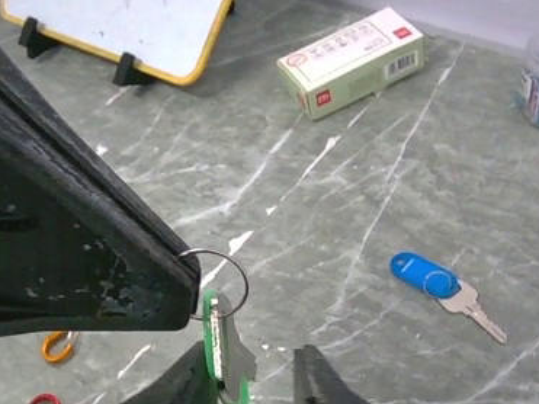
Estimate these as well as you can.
I'd like to know the width of the small box. -> Best guess: 6.2 centimeters.
Which of the orange carabiner seen at (67, 350) or the small box is the shorter distance from the camera? -> The closer one is the orange carabiner.
Length of the small box (longest side)? -> Probably 11.7 centimeters.
